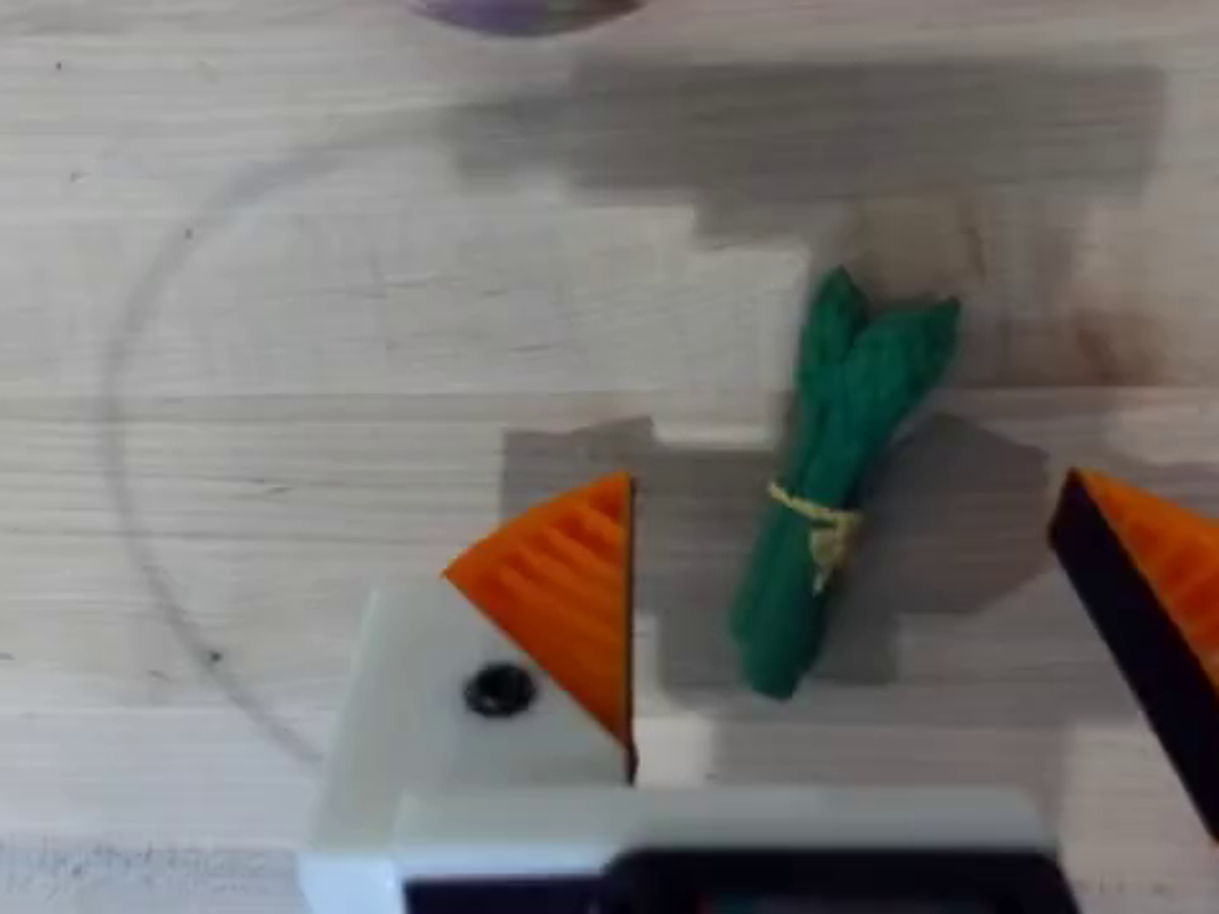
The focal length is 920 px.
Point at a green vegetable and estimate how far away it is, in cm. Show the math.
Pixel: (836, 483)
Opposite edges: (759, 694), (888, 306)
Apparent size = √((888 - 759)² + (694 - 306)²) = 409 px
Real size ≈ 9.7 cm
Depth = focal length · real size / apparent size = 920 · 9.7 / 409 = 21.8 cm
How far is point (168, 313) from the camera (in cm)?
24.6
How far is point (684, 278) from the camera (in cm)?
23.0
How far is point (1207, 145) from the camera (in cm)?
21.0
